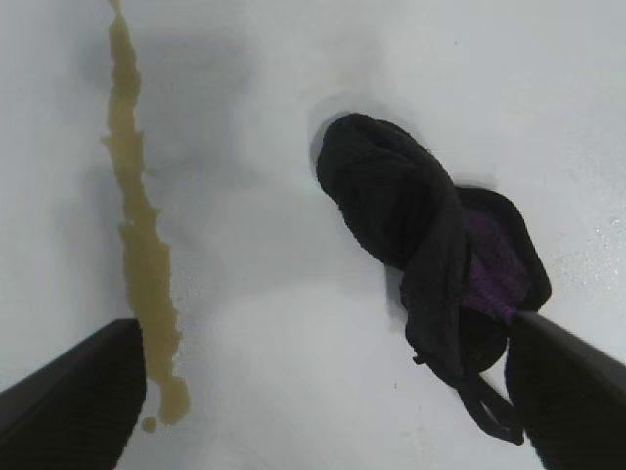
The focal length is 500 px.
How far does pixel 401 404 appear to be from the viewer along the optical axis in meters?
0.235

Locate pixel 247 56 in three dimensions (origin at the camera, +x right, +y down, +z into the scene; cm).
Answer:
(-3.5, -8.5, 25.5)

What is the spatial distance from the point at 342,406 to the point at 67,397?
0.172m

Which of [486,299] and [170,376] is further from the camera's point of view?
[170,376]

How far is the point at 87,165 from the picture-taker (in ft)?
0.896

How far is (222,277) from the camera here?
0.255 meters

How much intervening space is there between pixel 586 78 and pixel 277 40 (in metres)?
0.143

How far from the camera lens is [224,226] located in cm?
25.6

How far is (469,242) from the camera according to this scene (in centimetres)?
20.7

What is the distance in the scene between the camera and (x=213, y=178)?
0.257 m

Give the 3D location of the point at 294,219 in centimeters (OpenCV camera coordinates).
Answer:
(-1.1, -0.2, 24.8)

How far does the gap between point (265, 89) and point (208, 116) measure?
0.033 m

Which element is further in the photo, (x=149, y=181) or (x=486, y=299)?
(x=149, y=181)

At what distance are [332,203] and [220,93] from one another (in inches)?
3.20

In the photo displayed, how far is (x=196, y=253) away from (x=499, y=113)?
0.162 metres

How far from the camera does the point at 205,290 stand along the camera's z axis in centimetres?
25.7

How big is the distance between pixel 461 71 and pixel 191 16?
0.140 m

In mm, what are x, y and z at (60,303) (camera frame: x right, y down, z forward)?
(-140, 43, 276)

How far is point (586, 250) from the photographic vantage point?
8.64 inches

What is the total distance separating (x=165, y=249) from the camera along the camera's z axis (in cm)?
26.3
